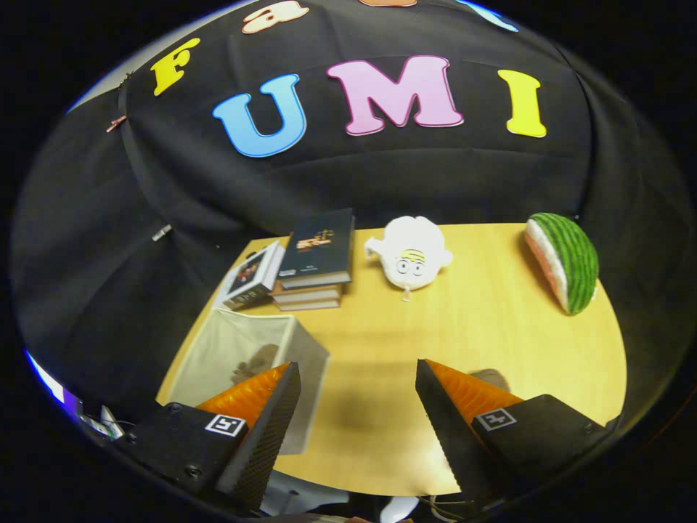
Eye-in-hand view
At what distance from the camera does the wooden table at pixel column 468, row 327 appear? (Unit: centimetres) No need to be exact. Tell me briefly.

Somewhere near 40cm.

Range to the white plush toy at pixel column 412, row 254? (Unit: centimetres) No need to be exact. Answer in a sentence.

That's 48cm.

The translucent whitish storage box at pixel column 247, row 356 vs the surface at column 361, row 446: is the first one nearer the camera?

no

Could you check if the surface at column 190, row 399 is closer to the camera than 20cm?

no

At what distance from the camera does the surface at column 442, row 99 appear? (Unit: centimetres) No need to be exact. Answer in a sentence.

It's roughly 49cm from the lens.

